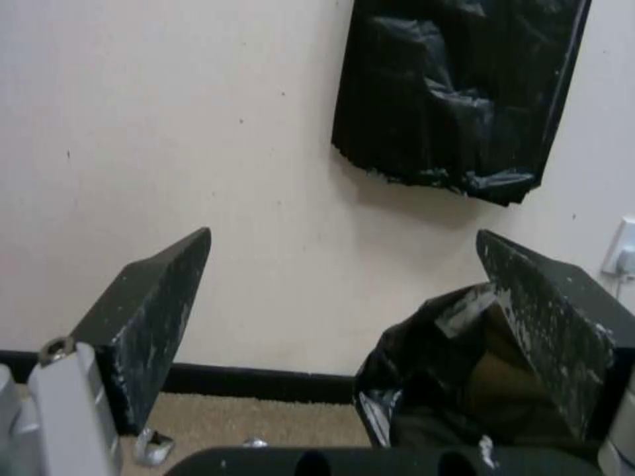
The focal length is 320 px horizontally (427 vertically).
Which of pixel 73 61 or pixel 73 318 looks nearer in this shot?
pixel 73 61

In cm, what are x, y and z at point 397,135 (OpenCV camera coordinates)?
(11.9, -11.4, 47.4)

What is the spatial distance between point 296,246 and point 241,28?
0.277 meters

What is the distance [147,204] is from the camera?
21.37 inches

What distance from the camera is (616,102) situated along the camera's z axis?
0.538m

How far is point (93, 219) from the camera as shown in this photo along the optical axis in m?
0.544

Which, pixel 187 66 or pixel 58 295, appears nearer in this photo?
pixel 187 66

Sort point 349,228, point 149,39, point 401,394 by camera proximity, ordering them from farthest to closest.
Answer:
point 349,228
point 149,39
point 401,394

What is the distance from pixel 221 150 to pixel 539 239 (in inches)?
23.51

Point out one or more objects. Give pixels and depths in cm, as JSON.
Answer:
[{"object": "bag", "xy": [430, 371], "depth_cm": 34.2}]

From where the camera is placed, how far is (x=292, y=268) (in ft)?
1.977

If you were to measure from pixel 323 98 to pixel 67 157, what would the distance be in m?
0.409

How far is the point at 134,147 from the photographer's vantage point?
51.1 cm

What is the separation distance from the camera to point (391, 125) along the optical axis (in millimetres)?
472

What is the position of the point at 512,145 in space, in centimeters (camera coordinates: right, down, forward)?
(28.8, -10.3, 47.3)

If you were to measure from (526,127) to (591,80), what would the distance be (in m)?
0.168

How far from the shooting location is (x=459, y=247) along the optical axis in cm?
61.3

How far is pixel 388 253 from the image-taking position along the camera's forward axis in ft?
1.992
